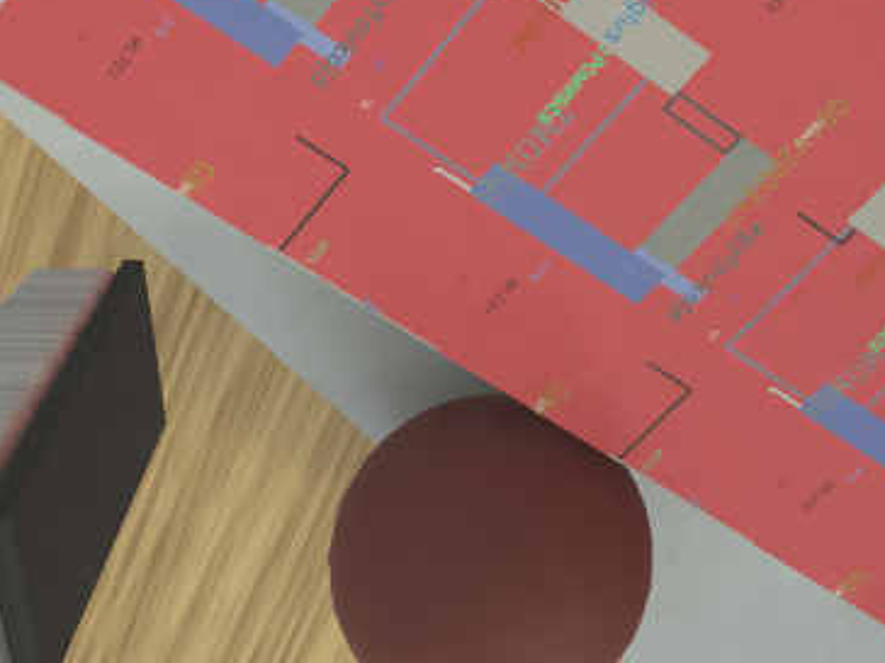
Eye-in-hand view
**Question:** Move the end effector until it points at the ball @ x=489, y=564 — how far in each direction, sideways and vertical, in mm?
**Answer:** 24 to the left, 124 down

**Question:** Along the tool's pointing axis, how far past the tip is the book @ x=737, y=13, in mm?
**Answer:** 134

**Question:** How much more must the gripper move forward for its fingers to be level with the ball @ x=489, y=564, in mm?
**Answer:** 115

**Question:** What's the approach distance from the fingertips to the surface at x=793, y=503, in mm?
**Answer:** 141

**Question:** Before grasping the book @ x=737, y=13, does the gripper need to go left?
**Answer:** No.

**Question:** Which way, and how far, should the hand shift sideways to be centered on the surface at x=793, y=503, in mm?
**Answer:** 36 to the right

